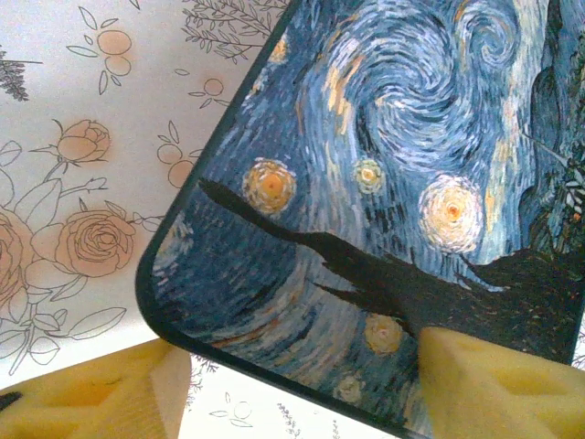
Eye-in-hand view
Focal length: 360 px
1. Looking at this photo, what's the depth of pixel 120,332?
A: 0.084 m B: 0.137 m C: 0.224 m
B: 0.137 m
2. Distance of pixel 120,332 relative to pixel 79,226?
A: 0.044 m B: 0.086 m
A: 0.044 m
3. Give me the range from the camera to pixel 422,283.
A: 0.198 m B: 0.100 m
B: 0.100 m
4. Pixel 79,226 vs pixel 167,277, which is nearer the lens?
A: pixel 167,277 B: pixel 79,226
A: pixel 167,277
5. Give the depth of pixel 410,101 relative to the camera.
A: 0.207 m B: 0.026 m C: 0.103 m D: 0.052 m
C: 0.103 m
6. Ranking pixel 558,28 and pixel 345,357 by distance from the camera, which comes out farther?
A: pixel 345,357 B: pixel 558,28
B: pixel 558,28
